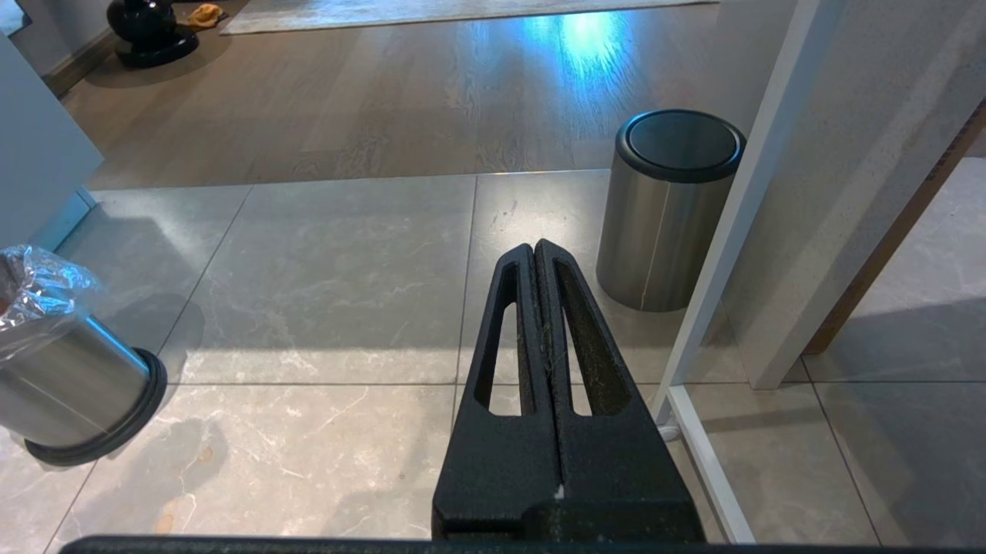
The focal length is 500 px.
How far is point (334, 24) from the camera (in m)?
1.93
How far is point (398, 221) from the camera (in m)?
1.15
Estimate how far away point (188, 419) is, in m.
0.85
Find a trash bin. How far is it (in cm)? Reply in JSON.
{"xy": [679, 147], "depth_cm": 77.3}
